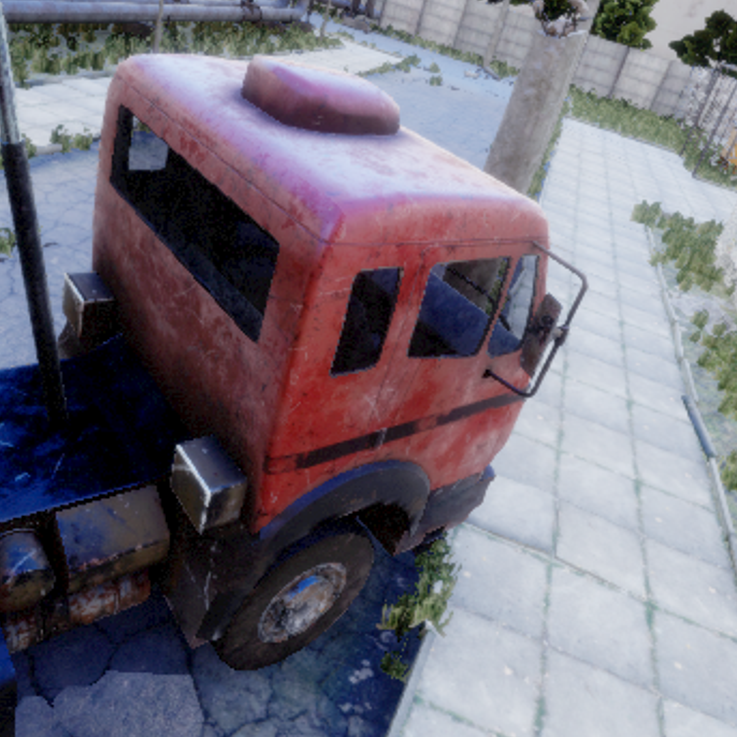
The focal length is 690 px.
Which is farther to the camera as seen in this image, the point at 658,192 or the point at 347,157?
the point at 658,192

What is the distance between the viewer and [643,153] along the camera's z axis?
30600mm

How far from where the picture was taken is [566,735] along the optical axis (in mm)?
5586

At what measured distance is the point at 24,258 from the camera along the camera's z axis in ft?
12.4

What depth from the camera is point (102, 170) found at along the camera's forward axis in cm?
507

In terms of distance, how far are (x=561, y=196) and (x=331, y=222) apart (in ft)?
59.6

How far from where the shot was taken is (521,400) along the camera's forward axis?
5240 mm

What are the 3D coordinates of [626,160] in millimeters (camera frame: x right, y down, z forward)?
(10886, -8873, 27935)

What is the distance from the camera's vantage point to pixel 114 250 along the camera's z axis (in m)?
5.09

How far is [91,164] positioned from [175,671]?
33.5ft

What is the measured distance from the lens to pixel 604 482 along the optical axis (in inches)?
333

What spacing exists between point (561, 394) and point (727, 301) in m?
7.97

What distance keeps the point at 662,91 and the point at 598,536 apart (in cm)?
4634

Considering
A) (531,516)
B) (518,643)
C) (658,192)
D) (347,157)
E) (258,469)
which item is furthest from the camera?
(658,192)

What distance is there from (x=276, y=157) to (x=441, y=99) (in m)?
27.6

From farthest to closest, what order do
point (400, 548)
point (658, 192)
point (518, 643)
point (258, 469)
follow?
1. point (658, 192)
2. point (518, 643)
3. point (400, 548)
4. point (258, 469)

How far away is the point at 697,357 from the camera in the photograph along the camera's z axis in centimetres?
1235

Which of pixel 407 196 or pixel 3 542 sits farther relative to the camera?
pixel 3 542

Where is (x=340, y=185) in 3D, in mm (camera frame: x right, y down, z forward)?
(-136, -927, 3359)

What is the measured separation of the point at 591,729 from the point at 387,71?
3064 centimetres

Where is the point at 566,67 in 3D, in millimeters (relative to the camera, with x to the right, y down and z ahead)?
(1586, -2420, 5232)

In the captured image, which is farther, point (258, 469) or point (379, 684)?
point (379, 684)

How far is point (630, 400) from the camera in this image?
10340mm
